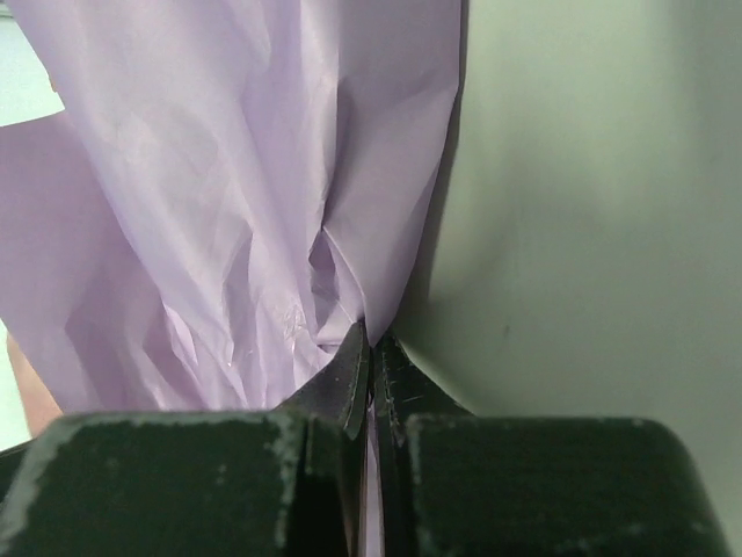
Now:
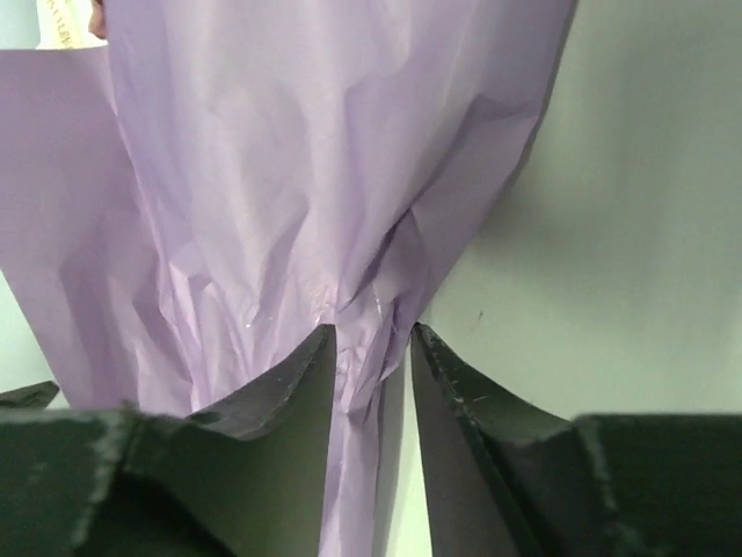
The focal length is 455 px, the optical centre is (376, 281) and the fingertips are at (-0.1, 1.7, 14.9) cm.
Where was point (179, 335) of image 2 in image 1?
[193, 374]
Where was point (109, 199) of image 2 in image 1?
[106, 248]
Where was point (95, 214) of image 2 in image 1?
[95, 266]
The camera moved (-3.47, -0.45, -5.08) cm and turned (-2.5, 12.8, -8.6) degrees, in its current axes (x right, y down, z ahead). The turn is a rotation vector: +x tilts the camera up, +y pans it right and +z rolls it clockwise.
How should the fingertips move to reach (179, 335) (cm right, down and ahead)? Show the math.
Same point in image 1: (193, 374)
Lens distortion: small
With the camera's turn undone = (193, 374) rotated by (2.5, -12.8, 8.6) degrees = (51, 324)
Shift in x = 51 - 179 = -128 px
Pixels from centre = 51 - 376 = -325 px
Depth = (focal length · move right - pixels from centre · move ahead) / shift = (455 · (-3.47) - (-325) · (-5.08)) / (-128) = (-1578.85 - 1651) / (-128) = -3229.85 / (-128) = 25.2 cm
Right of the camera = (x - centre x) · depth / focal length = (179 - 376) · 25.2 / 455 = -10.9 cm
Down from the camera = (y - centre y) · depth / focal length = (335 - 281) · 25.2 / 455 = 3.0 cm
From the fingertips = (right, down, depth) - fingertips = (-10.9, 3.0, 25.2) - (-0.1, 1.7, 14.9) = (-10.8, 1.3, 10.3) cm
Between the fingers? no
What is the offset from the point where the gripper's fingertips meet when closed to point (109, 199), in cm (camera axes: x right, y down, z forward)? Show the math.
Same point in image 1: (106, 248)
Lens distortion: small
With the camera's turn undone = (106, 248) rotated by (2.5, -12.8, 8.6) degrees = (-46, 164)
Shift in x = -46 - 109 = -155 px
Pixels from centre = -46 - 376 = -422 px
Depth = (focal length · move right - pixels from centre · move ahead) / shift = (455 · (-3.47) - (-422) · (-5.08)) / (-155) = (-1578.85 - 2143.76) / (-155) = -3722.61 / (-155) = 24.0 cm
Right of the camera = (x - centre x) · depth / focal length = (109 - 376) · 24.0 / 455 = -14.1 cm
Down from the camera = (y - centre y) · depth / focal length = (199 - 281) · 24.0 / 455 = -4.3 cm
From the fingertips = (right, down, depth) - fingertips = (-14.1, -4.3, 24.0) - (-0.1, 1.7, 14.9) = (-14.0, -6.0, 9.1) cm
Between the fingers? no
